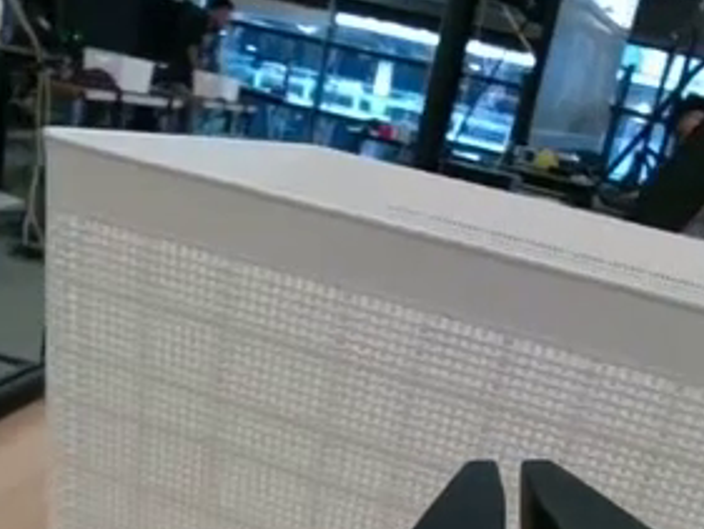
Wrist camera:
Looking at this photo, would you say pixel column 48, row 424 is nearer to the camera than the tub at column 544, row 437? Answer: no
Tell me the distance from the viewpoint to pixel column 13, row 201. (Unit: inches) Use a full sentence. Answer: From the viewpoint of this photo, pixel column 13, row 201 is 165.6 inches away.
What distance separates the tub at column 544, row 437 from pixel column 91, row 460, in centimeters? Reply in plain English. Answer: Straight-line distance, the tub at column 544, row 437 to pixel column 91, row 460: 15.8 centimeters.
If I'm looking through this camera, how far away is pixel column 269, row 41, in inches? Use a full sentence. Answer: From the lens, pixel column 269, row 41 is about 208.4 inches away.
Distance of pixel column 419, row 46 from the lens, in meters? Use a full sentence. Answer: From where the picture was taken, pixel column 419, row 46 is about 5.070 meters away.
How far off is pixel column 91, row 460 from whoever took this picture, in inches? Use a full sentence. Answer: Measured from the camera, pixel column 91, row 460 is 11.2 inches away.
